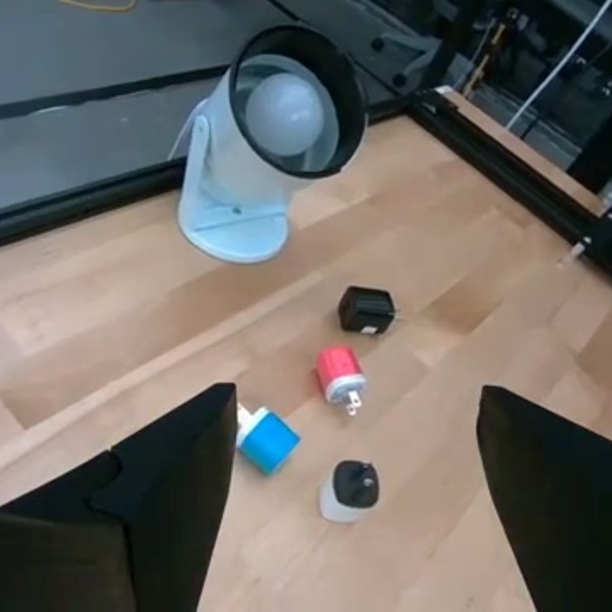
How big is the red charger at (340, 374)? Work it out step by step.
Physical span ≈ 5.5 cm
Edge pixels: (330, 347), (355, 414)
Span in pixels = √((355 - 330)² + (414 - 347)²) = 72 px
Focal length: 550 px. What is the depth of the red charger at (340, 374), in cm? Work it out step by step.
Depth = focal length · physical span / span in pixels = 550 · 5.5 / 72 = 42.0 cm
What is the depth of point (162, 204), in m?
0.512
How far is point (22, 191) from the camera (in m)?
1.630
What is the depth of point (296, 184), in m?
0.401
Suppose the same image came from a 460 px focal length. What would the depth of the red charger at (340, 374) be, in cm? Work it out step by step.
Depth = focal length · physical span / span in pixels = 460 · 5.5 / 72 = 35.1 cm
